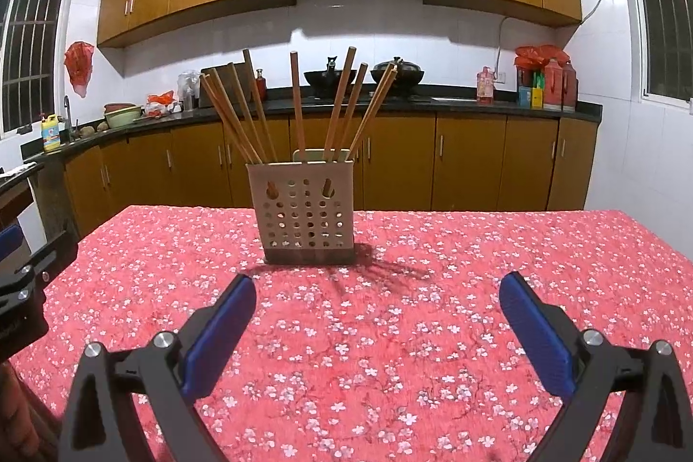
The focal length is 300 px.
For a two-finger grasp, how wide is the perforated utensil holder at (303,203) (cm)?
13 cm
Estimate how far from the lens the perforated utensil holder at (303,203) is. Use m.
0.35 m
